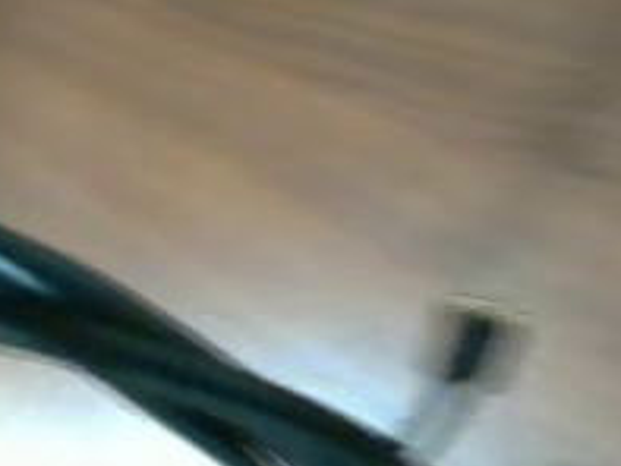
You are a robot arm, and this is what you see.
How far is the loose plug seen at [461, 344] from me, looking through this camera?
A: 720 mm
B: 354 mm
B
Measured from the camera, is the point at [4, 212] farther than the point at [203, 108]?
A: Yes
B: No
A
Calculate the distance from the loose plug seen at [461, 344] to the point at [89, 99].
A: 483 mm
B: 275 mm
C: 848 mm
B
